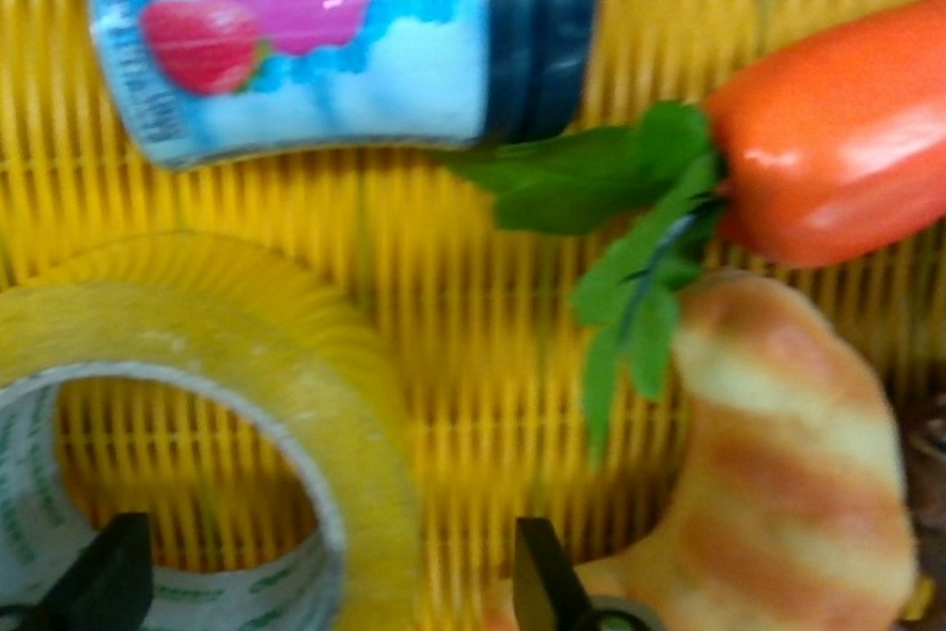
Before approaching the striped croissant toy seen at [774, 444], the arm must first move four inches right and one inch up.
